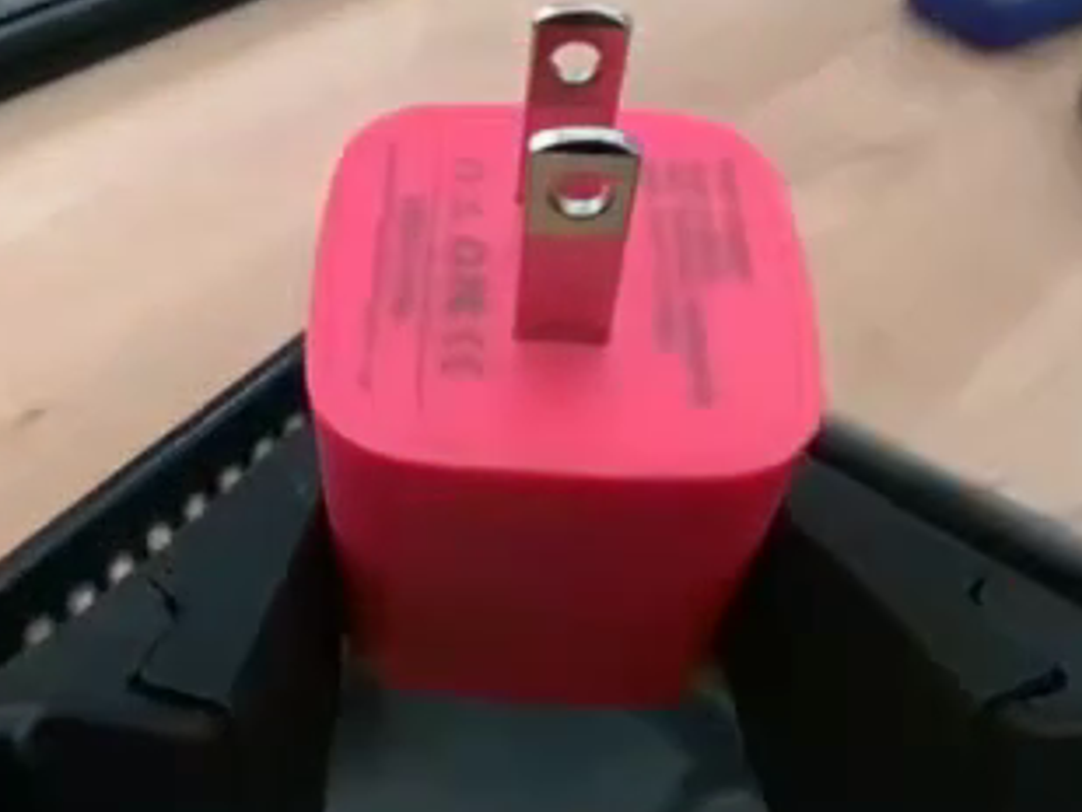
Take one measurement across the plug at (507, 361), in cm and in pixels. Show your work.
Real size ≈ 3.5 cm
Opposite edges: (308, 374), (814, 342)
Size in pixels = sqrt((814 - 308)^2 + (374 - 342)^2) = 507 px
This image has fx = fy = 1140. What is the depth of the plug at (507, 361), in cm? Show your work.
Depth = focal length * real size / size in pixels = 1140 * 3.5 / 507 = 7.9 cm
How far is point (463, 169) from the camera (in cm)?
9.1
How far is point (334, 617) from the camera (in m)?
0.089
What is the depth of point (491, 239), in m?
0.085
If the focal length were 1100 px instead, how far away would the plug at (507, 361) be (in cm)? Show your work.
Depth = focal length * real size / size in pixels = 1100 * 3.5 / 507 = 7.6 cm
